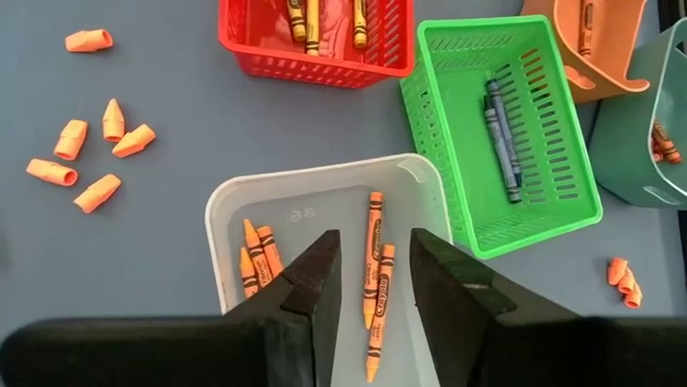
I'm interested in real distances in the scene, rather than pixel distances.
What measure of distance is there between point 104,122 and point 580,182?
1.031 feet

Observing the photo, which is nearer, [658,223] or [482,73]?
[482,73]

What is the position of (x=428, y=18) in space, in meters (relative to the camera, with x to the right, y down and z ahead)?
(0.073, -0.146, 0.289)

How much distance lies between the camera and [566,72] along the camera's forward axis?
0.270 m

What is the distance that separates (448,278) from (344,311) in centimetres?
17.3

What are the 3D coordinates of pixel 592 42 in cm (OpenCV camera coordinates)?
(23.9, -14.4, 32.8)

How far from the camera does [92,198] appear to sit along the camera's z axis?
19.5 cm

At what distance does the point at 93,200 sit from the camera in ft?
0.641

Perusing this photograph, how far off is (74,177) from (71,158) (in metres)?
0.011

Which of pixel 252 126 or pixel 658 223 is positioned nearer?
pixel 252 126

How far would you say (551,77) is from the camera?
251 millimetres

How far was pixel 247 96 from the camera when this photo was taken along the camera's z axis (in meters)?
0.237

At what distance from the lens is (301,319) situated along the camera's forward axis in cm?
5.7

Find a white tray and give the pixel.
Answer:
(231, 210)

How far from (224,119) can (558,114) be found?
9.31 inches

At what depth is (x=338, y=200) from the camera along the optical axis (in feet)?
0.806

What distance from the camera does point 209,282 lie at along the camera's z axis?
215mm

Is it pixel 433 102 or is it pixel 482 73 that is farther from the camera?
pixel 482 73
